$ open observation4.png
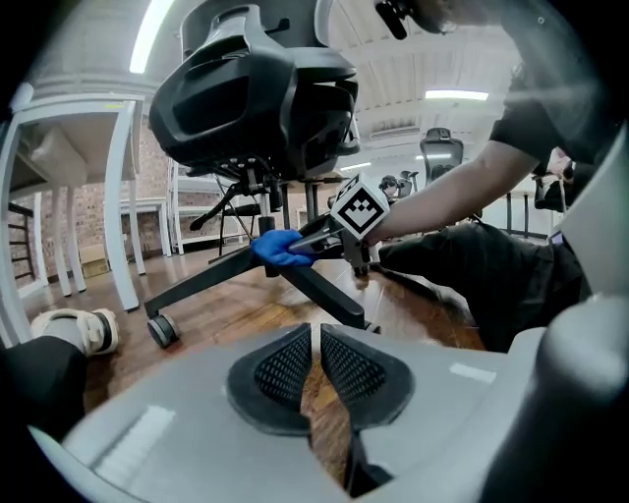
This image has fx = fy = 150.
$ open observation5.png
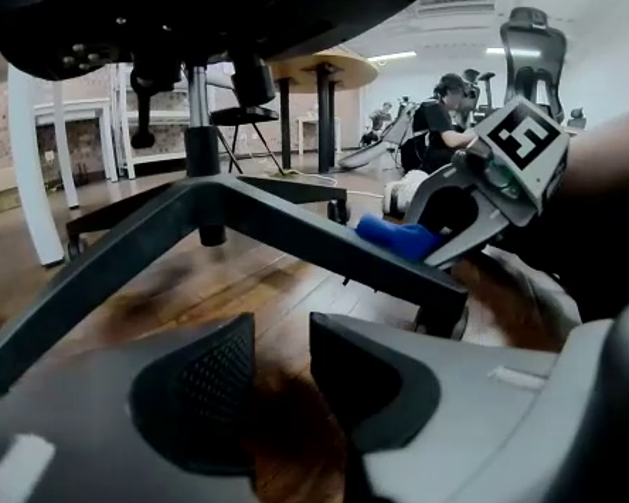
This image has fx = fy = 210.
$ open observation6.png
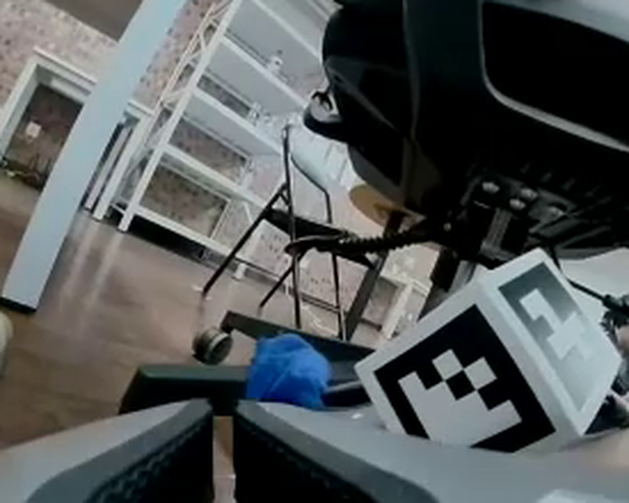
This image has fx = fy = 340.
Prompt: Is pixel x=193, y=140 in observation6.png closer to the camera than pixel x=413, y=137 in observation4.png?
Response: yes

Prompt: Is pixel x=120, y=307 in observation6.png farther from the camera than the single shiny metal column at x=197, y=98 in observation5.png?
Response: yes

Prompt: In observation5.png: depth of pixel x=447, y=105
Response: 1292 millimetres

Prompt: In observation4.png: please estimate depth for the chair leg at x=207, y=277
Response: 286 millimetres

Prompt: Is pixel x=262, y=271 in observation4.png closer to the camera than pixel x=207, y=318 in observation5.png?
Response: no

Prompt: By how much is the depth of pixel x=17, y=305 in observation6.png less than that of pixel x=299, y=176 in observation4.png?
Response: 140 millimetres

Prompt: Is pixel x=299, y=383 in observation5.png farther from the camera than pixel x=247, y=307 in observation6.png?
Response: no

